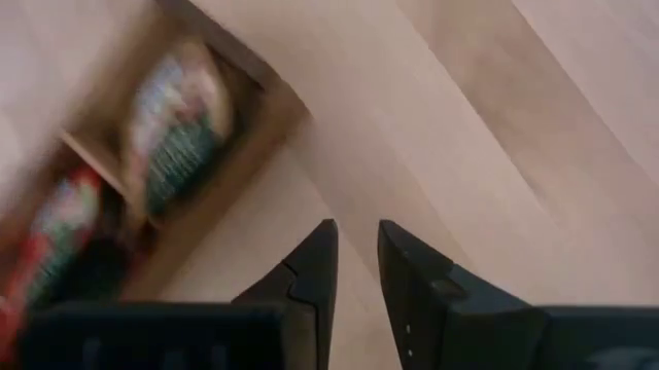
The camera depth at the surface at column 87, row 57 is 8 inches.
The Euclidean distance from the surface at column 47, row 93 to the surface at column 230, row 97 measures 6 inches.
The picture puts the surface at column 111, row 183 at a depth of 6 inches.
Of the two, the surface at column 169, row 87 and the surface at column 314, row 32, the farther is the surface at column 314, row 32.
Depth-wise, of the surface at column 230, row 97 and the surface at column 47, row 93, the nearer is the surface at column 230, row 97.
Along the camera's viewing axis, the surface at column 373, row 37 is 7 inches out.
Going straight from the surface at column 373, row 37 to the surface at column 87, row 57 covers 7 inches.
